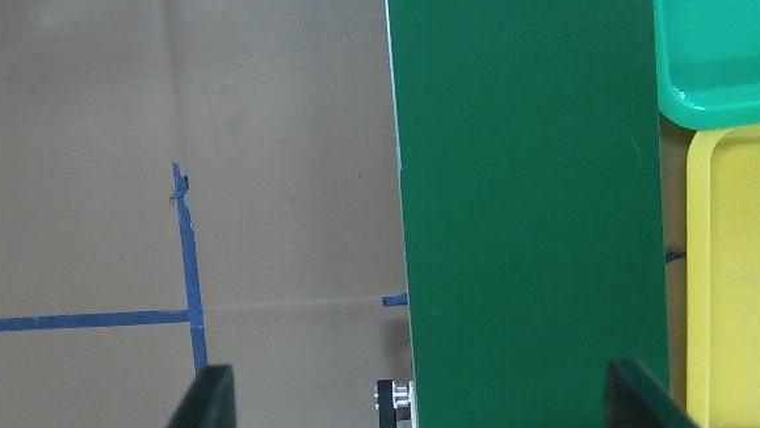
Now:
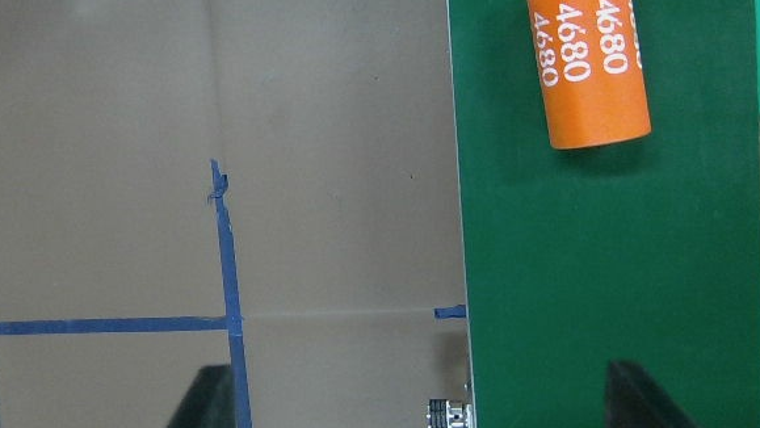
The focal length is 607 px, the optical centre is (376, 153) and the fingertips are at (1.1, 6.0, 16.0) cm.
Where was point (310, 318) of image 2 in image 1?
[267, 309]
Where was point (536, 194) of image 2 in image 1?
[470, 192]
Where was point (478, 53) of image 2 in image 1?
[416, 64]
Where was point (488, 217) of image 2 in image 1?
[427, 212]
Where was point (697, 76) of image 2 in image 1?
[608, 91]
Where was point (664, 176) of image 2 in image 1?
[582, 178]
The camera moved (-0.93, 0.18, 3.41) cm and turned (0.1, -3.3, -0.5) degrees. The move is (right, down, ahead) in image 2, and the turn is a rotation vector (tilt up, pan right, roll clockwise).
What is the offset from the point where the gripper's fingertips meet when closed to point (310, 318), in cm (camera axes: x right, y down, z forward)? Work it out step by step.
Match in image 1: (267, 309)
Lens distortion: small
With the camera's turn undone = (267, 309) rotated by (-0.1, 3.3, 0.5) degrees = (301, 308)
Parallax in y = 308 - 318 = -10 px
Pixels from centre = 308 - 153 = 155 px
Depth = (focal length * move down - pixels from centre * move ahead) / parallax = (607 * 0.18 - 155 * 3.41) / (-10) = (109.26 - 528.55) / (-10) = -419.29 / (-10) = 41.9 cm
Right of the camera = (x - centre x) * depth / focal length = (310 - 376) * 41.9 / 607 = -4.6 cm
Down from the camera = (y - centre y) * depth / focal length = (318 - 153) * 41.9 / 607 = 11.4 cm
Offset = (right, down, depth) - fingertips = (-4.6, 11.4, 41.9) - (1.1, 6.0, 16.0) = (-5.7, 5.4, 25.9) cm
Between the fingers? no
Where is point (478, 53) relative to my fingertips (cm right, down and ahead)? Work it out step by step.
Match in image 1: (416, 64)
Lens distortion: small
With the camera's turn undone = (416, 64) rotated by (-0.1, 3.3, 0.5) degrees = (452, 65)
Parallax in x = 452 - 478 = -26 px
Pixels from centre = 452 - 376 = 76 px
Depth = (focal length * move right - pixels from centre * move ahead) / parallax = (607 * (-0.93) - 76 * 3.41) / (-26) = (-564.51 - 259.16) / (-26) = -823.67 / (-26) = 31.7 cm
Right of the camera = (x - centre x) * depth / focal length = (478 - 376) * 31.7 / 607 = 5.3 cm
Down from the camera = (y - centre y) * depth / focal length = (53 - 153) * 31.7 / 607 = -5.2 cm
Offset = (right, down, depth) - fingertips = (5.3, -5.2, 31.7) - (1.1, 6.0, 16.0) = (4.2, -11.2, 15.7) cm
Between the fingers? no
